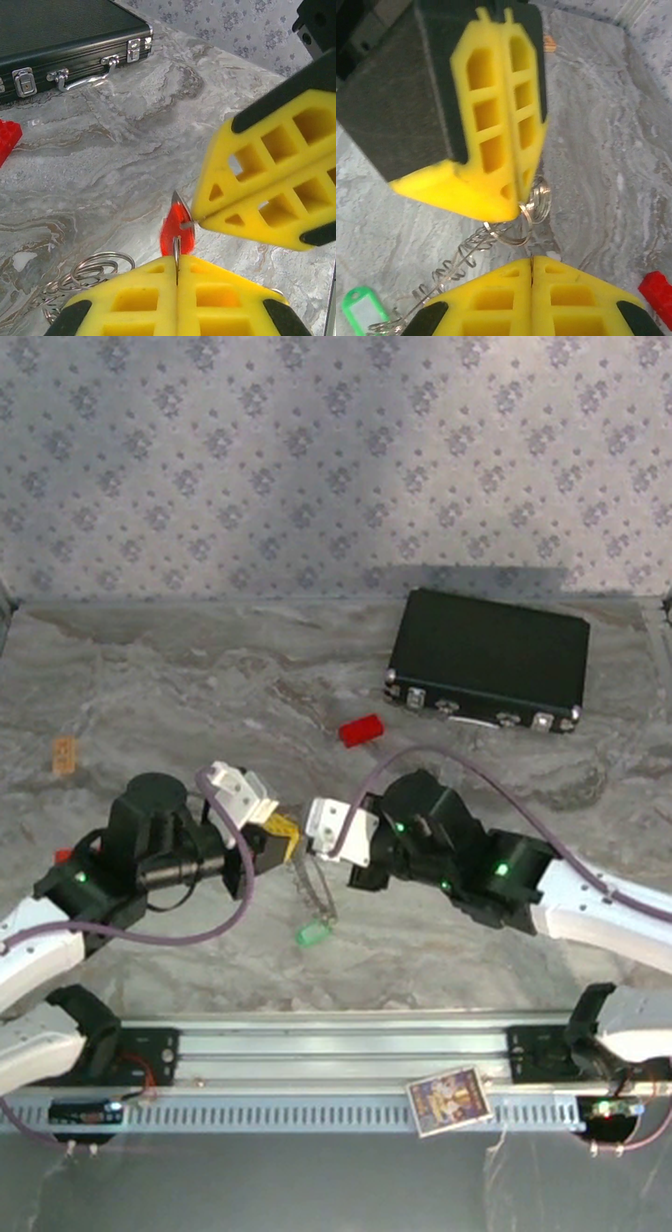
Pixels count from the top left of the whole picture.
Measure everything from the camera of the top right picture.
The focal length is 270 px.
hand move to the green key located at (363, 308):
137 mm left / 127 mm down / 84 mm forward
